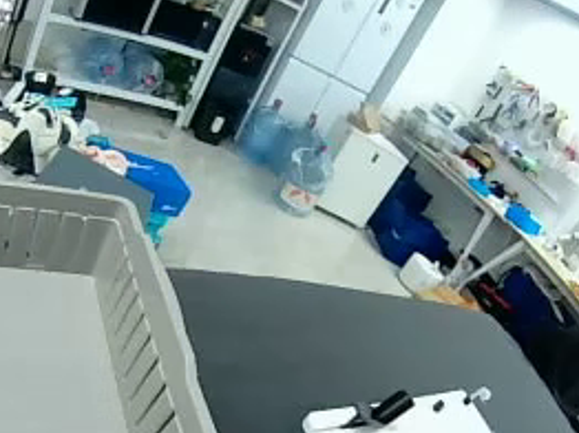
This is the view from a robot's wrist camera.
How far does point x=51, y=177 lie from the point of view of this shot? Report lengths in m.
0.683
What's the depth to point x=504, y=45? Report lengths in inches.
143.1
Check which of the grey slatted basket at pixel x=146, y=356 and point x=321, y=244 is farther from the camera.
point x=321, y=244
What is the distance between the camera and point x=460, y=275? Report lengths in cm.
298.4
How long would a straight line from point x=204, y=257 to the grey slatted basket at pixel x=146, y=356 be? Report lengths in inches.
68.7
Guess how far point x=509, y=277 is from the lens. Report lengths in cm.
276.5
